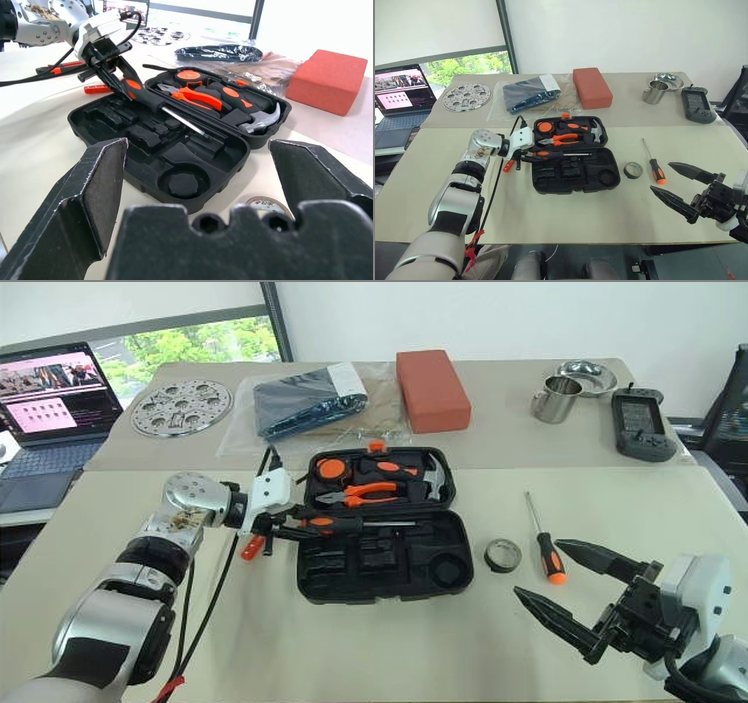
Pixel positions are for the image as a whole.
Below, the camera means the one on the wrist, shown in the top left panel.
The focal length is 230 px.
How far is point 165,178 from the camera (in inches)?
10.72

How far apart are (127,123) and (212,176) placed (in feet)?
0.538

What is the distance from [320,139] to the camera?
37.3 cm

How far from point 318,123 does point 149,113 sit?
0.979ft

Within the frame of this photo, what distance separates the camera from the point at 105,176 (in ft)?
0.239

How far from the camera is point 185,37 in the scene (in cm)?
80.8

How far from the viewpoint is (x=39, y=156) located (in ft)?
1.025

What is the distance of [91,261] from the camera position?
6.5cm

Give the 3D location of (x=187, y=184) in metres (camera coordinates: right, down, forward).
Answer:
(0.005, 0.051, 0.263)

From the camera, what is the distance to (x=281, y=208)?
0.260 meters

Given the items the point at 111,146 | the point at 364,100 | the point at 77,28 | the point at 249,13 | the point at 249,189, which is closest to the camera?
the point at 111,146

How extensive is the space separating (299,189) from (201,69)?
0.443 meters

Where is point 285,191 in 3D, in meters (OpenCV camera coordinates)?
(0.039, 0.020, 0.088)

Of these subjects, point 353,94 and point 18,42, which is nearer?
point 18,42

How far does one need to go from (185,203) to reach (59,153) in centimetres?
19.9

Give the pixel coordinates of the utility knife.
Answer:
[57,69]

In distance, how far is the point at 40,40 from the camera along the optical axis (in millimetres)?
346

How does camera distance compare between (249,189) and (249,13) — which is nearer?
(249,189)
